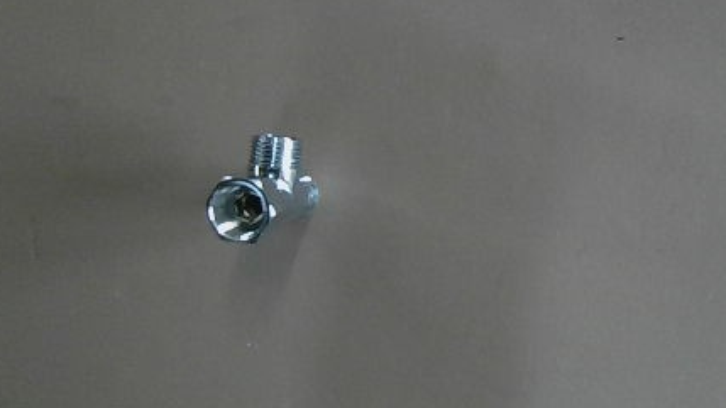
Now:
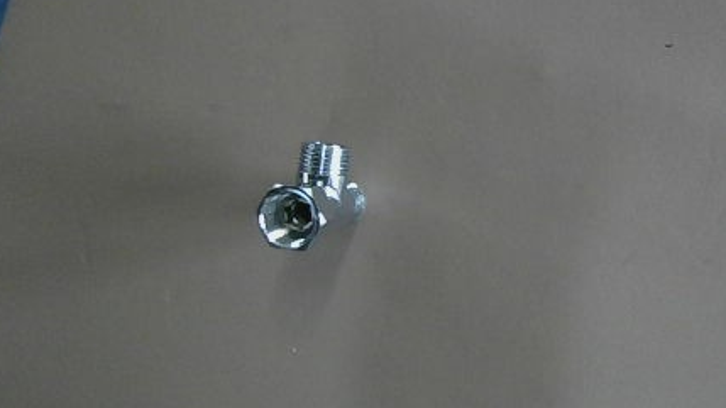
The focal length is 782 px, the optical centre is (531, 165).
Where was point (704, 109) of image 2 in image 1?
[655, 101]
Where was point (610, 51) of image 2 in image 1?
[562, 44]
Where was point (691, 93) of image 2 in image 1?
[642, 86]
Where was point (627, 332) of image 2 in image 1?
[580, 322]
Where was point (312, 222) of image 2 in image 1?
[262, 215]
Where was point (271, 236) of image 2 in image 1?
[221, 228]
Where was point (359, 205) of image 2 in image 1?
[312, 198]
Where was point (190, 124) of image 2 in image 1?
[140, 117]
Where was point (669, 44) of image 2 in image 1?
[620, 37]
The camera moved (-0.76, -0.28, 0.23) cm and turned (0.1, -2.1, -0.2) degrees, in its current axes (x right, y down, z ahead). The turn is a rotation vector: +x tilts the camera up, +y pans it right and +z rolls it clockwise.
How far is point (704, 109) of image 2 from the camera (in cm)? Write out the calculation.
In image 1: (655, 101)
Lens distortion: small
Corrected for the turn = (655, 101) rotated by (-0.1, 2.1, 0.2) degrees = (685, 102)
Parallax in x = 685 - 704 = -19 px
Pixels from centre = 685 - 531 = 154 px
Depth = (focal length * move right - pixels from centre * move ahead) / parallax = (782 * (-0.76) - 154 * 0.23) / (-19) = (-594.32 - 35.42) / (-19) = -629.74 / (-19) = 33.1 cm
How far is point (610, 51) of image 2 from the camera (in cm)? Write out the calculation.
In image 1: (562, 44)
Lens distortion: small
Corrected for the turn = (562, 44) rotated by (-0.1, 2.1, 0.2) degrees = (591, 45)
Parallax in x = 591 - 610 = -19 px
Pixels from centre = 591 - 531 = 60 px
Depth = (focal length * move right - pixels from centre * move ahead) / parallax = (782 * (-0.76) - 60 * 0.23) / (-19) = (-594.32 - 13.8) / (-19) = -608.12 / (-19) = 32.0 cm
